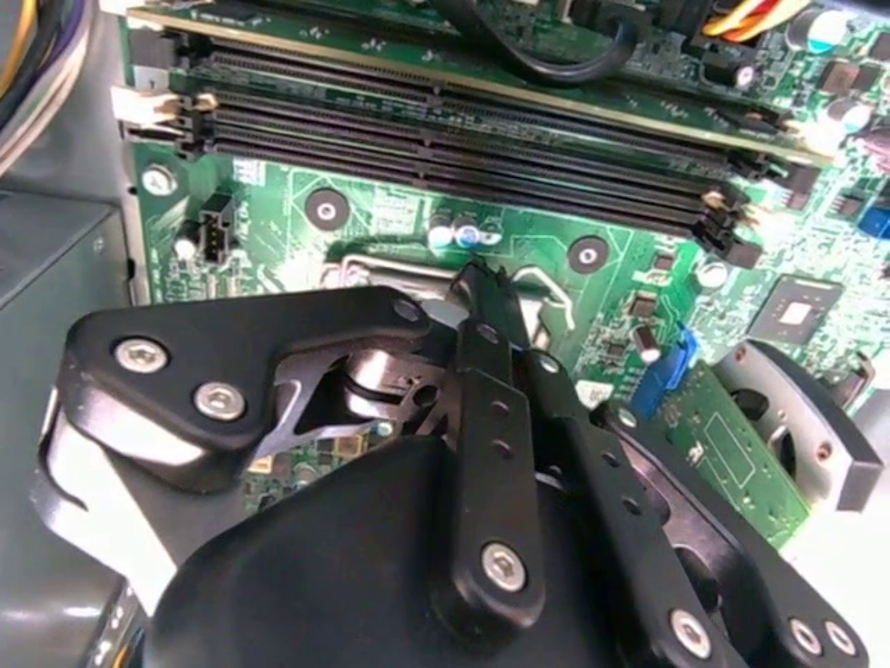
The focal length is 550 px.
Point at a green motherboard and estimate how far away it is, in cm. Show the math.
Location: (313, 221)
Opposite edges: (136, 190), (862, 215)
Apparent size = √((862 - 136)² + (215 - 190)²) = 726 px
True size ≈ 20.3 cm
Depth = focal length × true size / apparent size = 550 × 20.3 / 726 = 15.4 cm
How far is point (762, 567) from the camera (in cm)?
8.9
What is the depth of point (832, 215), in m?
0.16
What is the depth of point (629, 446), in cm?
11.2
